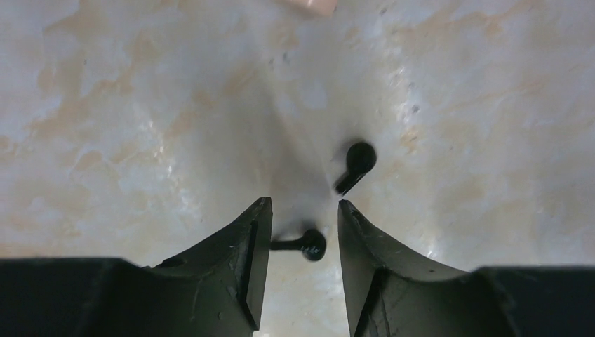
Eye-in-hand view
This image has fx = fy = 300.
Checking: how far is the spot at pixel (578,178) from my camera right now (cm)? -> Somewhere near 17.1 centimetres.
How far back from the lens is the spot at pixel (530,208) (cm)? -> Roughly 17.6 centimetres.
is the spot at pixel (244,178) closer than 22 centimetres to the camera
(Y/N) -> Y
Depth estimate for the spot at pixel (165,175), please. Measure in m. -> That's 0.152 metres.
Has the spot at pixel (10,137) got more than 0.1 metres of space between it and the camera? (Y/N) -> Y
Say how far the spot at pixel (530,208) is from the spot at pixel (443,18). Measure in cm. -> Around 12.3 centimetres.
